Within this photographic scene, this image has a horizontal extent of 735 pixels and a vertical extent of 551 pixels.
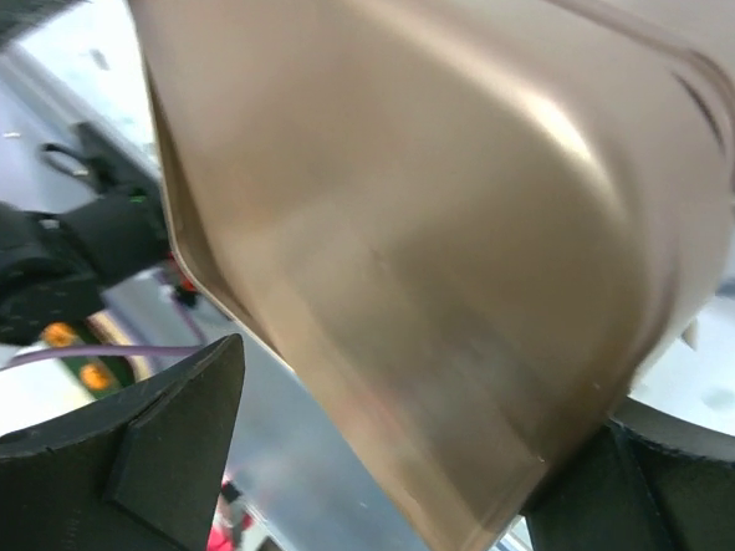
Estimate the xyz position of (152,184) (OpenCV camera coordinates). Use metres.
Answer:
(-0.160, -0.067, 0.365)

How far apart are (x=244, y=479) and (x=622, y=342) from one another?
0.656 metres

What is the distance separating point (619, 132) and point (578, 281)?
0.022 metres

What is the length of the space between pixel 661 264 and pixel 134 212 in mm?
360

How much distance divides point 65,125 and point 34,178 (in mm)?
196

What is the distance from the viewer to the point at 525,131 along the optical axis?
0.070 m

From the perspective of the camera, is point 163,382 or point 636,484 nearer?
point 636,484

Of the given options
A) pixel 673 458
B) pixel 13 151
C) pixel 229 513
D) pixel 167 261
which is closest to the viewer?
pixel 673 458

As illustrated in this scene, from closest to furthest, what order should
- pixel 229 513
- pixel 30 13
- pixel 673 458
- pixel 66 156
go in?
pixel 673 458
pixel 30 13
pixel 66 156
pixel 229 513

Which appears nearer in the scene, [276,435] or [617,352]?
[617,352]

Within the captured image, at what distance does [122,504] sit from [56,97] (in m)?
0.440

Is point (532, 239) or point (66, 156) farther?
point (66, 156)

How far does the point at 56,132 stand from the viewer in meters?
0.445

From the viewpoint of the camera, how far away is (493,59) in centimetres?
7.3

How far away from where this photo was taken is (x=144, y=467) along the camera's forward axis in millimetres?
83

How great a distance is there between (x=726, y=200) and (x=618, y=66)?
0.028m

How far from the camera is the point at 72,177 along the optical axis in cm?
47.0

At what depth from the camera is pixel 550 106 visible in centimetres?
6.8

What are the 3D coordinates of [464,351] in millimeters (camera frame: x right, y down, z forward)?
(19, 15, 98)

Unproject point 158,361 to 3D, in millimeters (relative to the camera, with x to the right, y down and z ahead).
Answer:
(-264, 109, 616)

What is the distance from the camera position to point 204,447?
113 mm

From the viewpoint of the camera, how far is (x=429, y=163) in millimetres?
85

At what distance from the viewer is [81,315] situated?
1.094 ft
